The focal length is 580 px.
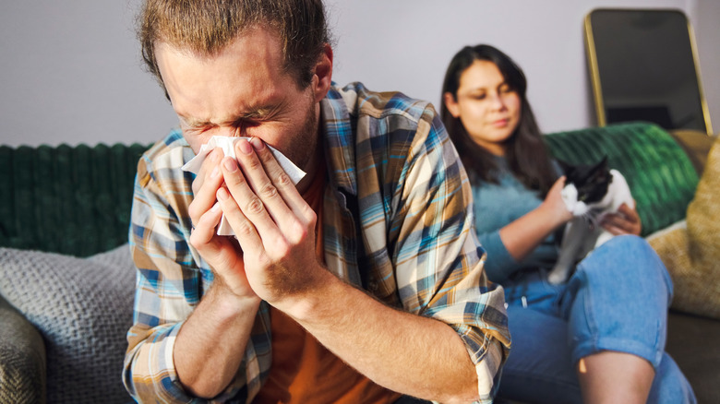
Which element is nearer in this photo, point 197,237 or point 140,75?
point 197,237

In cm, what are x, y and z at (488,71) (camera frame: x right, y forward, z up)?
(35, 156, 35)

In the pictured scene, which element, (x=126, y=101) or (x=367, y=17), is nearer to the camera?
(x=126, y=101)

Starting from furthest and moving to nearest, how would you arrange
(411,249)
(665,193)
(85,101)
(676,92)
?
(676,92) → (665,193) → (85,101) → (411,249)

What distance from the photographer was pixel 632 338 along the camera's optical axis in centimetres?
103

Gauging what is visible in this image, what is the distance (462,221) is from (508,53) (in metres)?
1.75

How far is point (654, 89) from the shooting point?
270 cm

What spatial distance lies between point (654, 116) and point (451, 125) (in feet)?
5.13

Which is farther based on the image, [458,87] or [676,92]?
[676,92]

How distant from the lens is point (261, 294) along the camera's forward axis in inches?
28.5

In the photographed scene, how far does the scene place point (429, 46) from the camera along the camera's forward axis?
7.30 ft

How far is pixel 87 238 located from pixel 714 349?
163cm

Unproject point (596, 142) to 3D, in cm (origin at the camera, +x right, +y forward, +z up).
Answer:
(84, 205, 21)

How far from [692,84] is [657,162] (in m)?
0.96

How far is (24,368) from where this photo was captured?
0.92 m

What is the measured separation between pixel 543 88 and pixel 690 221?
0.97 metres

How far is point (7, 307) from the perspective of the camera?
1084 millimetres

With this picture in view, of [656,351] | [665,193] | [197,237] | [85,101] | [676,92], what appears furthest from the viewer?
[676,92]

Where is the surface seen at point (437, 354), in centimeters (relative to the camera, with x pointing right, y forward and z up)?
(10, 77, -20)

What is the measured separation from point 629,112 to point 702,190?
96cm

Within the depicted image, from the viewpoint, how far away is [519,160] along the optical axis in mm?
1587

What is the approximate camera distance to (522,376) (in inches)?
44.4

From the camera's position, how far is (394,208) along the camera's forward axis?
88 cm
